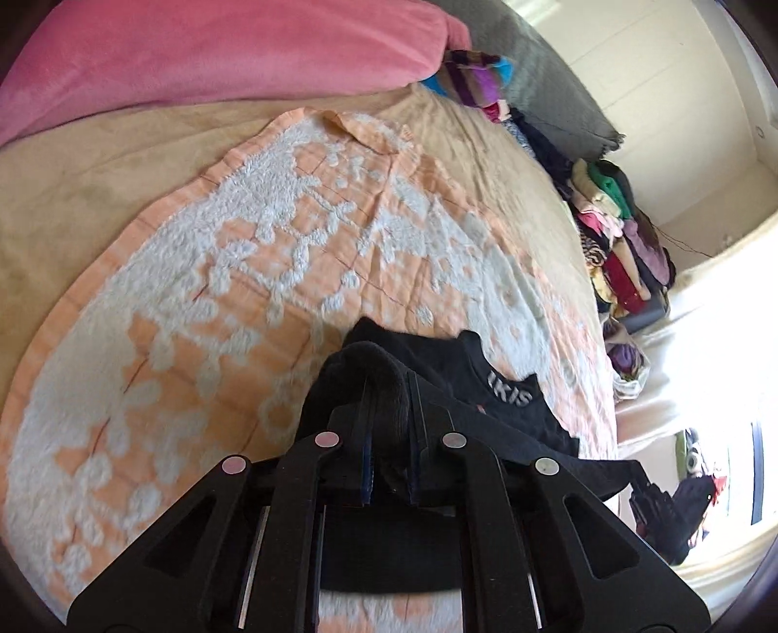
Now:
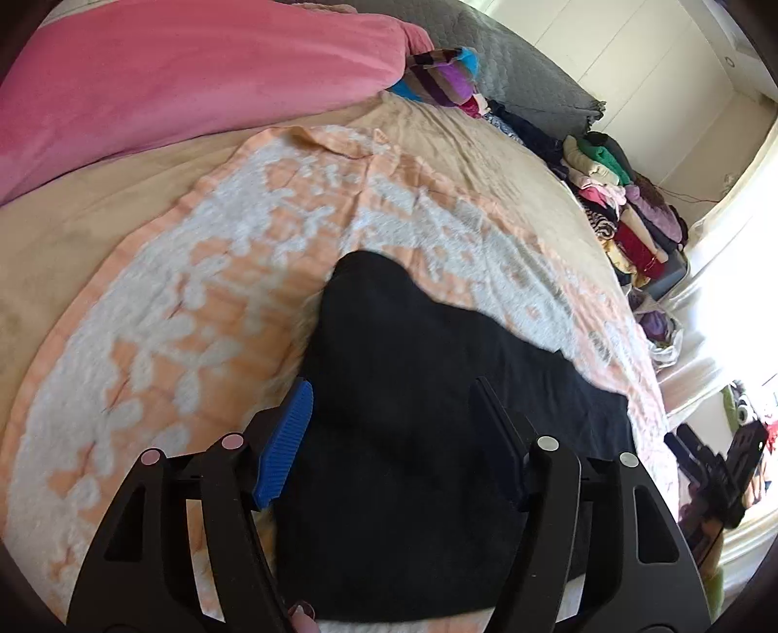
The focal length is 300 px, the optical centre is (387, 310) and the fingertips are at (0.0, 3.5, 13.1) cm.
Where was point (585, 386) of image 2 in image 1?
[544, 407]
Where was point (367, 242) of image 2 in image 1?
[383, 246]
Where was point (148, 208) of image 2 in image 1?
[174, 174]
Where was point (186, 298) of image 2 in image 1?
[211, 282]
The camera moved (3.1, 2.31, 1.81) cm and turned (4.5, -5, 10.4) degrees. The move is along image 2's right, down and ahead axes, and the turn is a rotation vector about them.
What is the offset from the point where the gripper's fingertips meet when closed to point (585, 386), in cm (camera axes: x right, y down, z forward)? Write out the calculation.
Same point in image 1: (544, 407)
Lens distortion: too large to triangulate
Estimated depth ≈ 27.4 cm
Right of the camera ≈ 22.0 cm
Down from the camera ≈ 8.5 cm
Offset = (right, down, depth) - fingertips = (22.0, 8.5, 27.4) - (0.0, 3.5, 13.1) = (22.0, 5.0, 14.3) cm
Would closing now pinch that exact spot? no
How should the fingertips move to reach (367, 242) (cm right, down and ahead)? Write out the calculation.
Same point in image 1: (383, 246)
Lens distortion: small
Without the rotation = (383, 246) rotated by (-4.5, 5, -10.4) degrees = (400, 269)
Parallax in x = 400 - 367 = 33 px
Pixels from centre = 400 - 387 = 13 px
Depth = (focal length * move right - pixels from centre * move ahead) / parallax = (300 * 3.1 - 13 * 1.81) / 33 = (930 - 23.53) / 33 = 906.47 / 33 = 27.5 cm
Right of the camera = (x - centre x) * depth / focal length = (367 - 387) * 27.5 / 300 = -1.8 cm
Down from the camera = (y - centre y) * depth / focal length = (242 - 310) * 27.5 / 300 = -6.2 cm
Offset = (right, down, depth) - fingertips = (-1.8, -6.2, 27.5) - (0.0, 3.5, 13.1) = (-1.8, -9.7, 14.4) cm
Would closing now pinch that exact spot? no
